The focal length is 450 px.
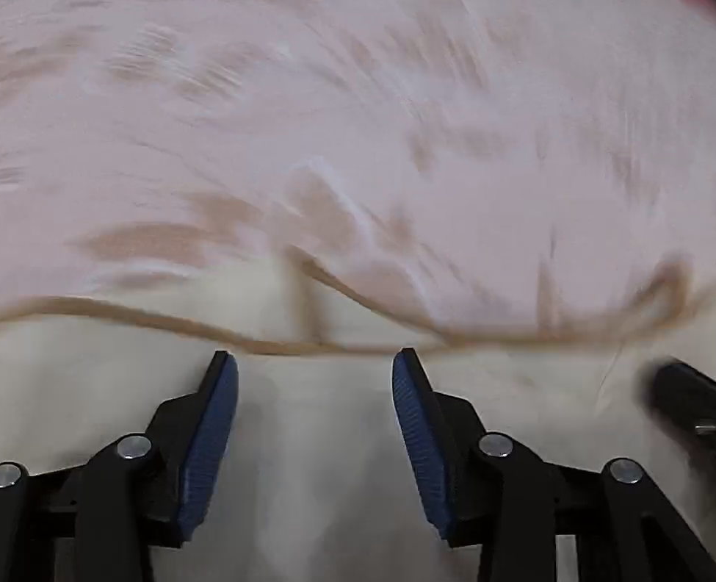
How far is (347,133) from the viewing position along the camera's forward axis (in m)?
0.231

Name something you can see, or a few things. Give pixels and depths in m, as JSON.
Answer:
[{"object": "pink butterfly-print bedspread", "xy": [312, 95], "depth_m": 0.248}]

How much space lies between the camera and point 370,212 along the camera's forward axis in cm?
20.1

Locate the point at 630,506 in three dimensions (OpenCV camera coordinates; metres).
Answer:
(0.047, 0.037, 0.060)

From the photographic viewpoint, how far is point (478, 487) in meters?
0.073

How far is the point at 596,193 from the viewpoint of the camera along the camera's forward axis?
232mm

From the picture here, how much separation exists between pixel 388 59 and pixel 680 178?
0.231 metres

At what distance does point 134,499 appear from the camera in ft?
0.204

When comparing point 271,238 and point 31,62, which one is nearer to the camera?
point 271,238

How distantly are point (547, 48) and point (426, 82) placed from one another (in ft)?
0.554

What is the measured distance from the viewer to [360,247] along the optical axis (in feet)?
0.623

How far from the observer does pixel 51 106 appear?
0.709 feet

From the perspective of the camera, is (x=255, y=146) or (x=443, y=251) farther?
(x=255, y=146)

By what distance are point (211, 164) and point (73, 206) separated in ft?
0.233

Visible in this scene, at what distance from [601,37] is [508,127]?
29.1cm

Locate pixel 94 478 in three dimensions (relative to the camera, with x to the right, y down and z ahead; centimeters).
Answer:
(-4.4, 3.4, 6.3)

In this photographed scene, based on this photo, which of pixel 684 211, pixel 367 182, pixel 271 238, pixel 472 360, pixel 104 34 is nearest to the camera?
pixel 472 360

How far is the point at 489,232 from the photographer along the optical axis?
204mm
